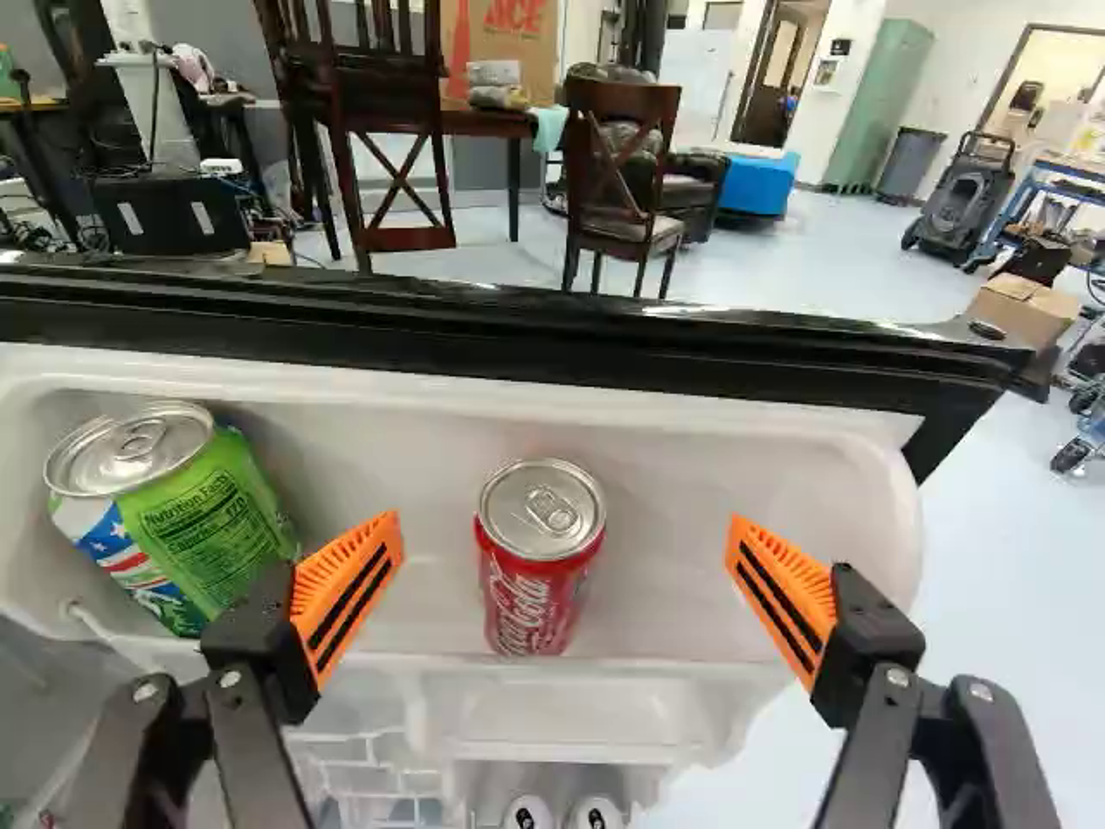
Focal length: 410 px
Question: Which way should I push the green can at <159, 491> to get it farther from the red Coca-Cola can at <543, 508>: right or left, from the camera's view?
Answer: left

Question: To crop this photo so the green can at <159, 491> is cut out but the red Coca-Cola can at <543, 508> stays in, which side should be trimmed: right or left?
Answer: left

